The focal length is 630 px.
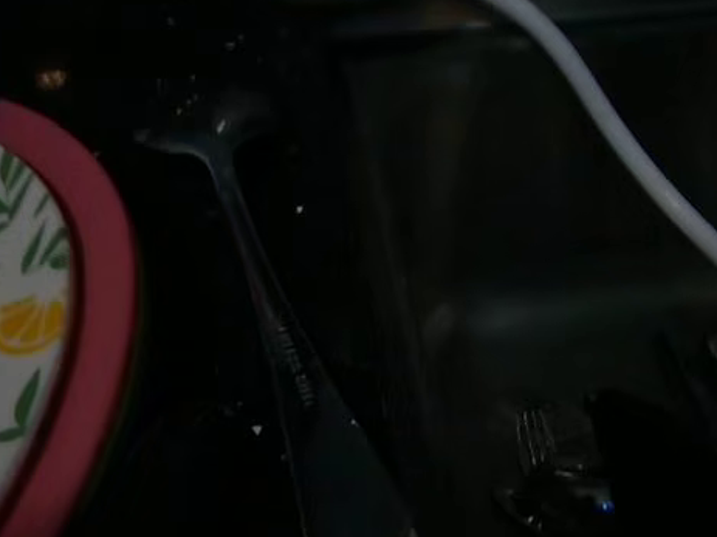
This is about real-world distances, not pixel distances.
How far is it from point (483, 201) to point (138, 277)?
0.244m

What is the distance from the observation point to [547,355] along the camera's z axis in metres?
0.381

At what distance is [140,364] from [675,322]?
0.368m

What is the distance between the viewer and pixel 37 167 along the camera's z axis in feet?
0.486

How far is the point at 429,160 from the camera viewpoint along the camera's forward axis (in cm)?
30.9

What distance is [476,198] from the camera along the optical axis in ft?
1.098

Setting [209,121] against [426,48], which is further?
[426,48]

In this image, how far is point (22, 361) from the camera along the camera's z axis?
4.42 inches

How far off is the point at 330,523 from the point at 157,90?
0.552ft

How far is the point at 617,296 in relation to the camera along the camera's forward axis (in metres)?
0.395

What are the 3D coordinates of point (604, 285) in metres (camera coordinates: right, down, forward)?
(0.157, 0.011, 0.394)

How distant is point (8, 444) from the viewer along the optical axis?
3.94 inches

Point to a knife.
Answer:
(313, 469)

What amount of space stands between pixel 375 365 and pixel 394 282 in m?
0.059

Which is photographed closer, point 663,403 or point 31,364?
point 31,364

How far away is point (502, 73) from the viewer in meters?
0.304

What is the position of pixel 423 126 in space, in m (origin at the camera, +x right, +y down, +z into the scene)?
(0.032, -0.068, 0.301)

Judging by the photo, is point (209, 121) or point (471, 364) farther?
point (471, 364)
